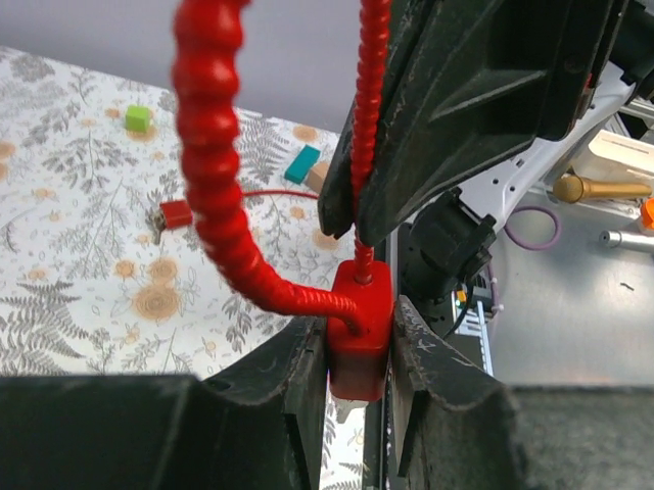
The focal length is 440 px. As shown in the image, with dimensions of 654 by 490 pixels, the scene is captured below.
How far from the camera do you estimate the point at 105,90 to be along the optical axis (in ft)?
2.228

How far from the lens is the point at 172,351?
0.451 m

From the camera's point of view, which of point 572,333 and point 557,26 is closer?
point 557,26

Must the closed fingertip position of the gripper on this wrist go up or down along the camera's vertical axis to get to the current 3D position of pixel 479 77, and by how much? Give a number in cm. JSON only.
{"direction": "up", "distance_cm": 6.8}

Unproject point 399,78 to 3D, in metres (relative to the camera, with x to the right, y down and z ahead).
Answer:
(0.018, -0.042, 0.111)

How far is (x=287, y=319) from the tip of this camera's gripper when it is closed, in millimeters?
360

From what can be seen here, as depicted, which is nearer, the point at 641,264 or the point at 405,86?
the point at 405,86

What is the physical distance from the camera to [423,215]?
461 mm

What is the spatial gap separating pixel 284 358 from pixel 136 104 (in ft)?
2.245

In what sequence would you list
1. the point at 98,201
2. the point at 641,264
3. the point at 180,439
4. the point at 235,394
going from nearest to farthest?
the point at 180,439, the point at 235,394, the point at 98,201, the point at 641,264

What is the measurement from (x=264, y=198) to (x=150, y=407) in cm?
58.2

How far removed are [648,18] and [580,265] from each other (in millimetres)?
379

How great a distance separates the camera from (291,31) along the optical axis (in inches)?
25.75

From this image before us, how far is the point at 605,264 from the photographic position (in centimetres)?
67.1

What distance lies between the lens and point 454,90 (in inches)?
4.55

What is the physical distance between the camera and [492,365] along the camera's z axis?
51.1 cm

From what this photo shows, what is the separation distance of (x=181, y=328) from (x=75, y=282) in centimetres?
12.1

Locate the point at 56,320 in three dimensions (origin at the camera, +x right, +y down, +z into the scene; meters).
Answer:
(-0.263, 0.073, 0.449)

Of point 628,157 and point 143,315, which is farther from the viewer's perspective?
point 628,157

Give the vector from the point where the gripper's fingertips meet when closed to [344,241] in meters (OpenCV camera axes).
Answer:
(0.014, -0.025, 0.442)

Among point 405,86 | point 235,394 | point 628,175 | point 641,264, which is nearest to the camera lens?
point 235,394

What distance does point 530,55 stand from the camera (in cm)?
12.6

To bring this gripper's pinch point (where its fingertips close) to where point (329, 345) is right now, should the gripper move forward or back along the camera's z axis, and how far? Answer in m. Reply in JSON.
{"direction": "back", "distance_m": 0.031}

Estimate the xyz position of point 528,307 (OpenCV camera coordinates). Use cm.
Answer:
(27.8, 8.6, 58.0)

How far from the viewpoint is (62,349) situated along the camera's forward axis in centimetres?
43.3

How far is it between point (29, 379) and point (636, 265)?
84.3 centimetres
